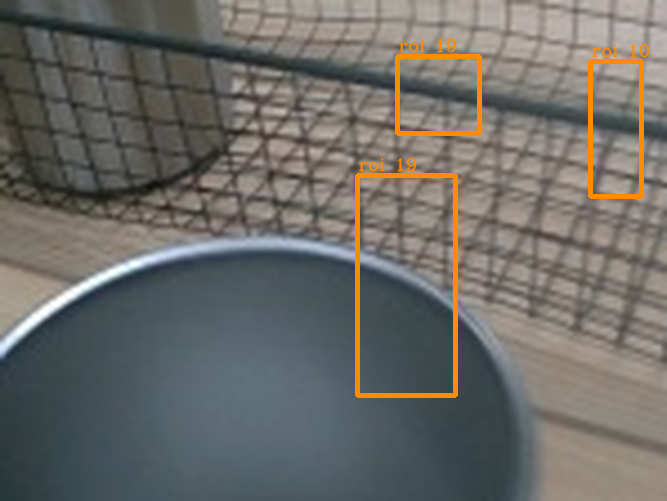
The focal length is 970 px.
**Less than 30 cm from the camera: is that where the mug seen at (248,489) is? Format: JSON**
{"answer": true}

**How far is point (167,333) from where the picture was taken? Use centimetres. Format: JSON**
{"answer_cm": 17.0}

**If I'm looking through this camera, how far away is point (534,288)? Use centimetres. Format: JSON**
{"answer_cm": 30.0}

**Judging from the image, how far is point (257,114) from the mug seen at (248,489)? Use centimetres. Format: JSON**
{"answer_cm": 21.9}

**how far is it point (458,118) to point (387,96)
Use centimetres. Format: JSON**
{"answer_cm": 3.4}

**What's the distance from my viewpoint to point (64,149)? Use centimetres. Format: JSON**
{"answer_cm": 33.6}

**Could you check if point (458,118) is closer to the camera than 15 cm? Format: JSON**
{"answer": false}

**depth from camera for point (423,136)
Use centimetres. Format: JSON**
{"answer_cm": 36.6}

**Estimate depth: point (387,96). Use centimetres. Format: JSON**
{"answer_cm": 38.9}

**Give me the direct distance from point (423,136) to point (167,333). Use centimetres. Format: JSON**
{"answer_cm": 21.3}

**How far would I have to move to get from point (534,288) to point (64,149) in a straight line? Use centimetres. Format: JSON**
{"answer_cm": 16.4}

